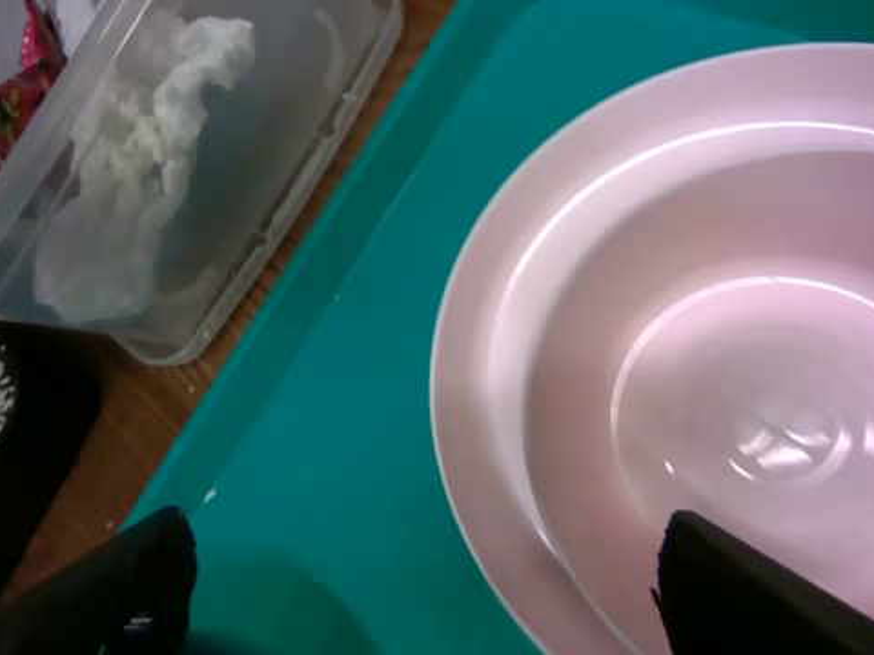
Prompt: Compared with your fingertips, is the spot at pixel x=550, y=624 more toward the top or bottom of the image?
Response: The spot at pixel x=550, y=624 is nearer the bottom of the image than the fingertips.

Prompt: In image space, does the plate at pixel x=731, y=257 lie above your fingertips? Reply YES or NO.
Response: YES.

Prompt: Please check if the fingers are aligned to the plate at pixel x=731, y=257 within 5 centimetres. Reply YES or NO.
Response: NO

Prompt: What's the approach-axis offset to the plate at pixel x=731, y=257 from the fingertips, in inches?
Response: It's 3.9 inches.

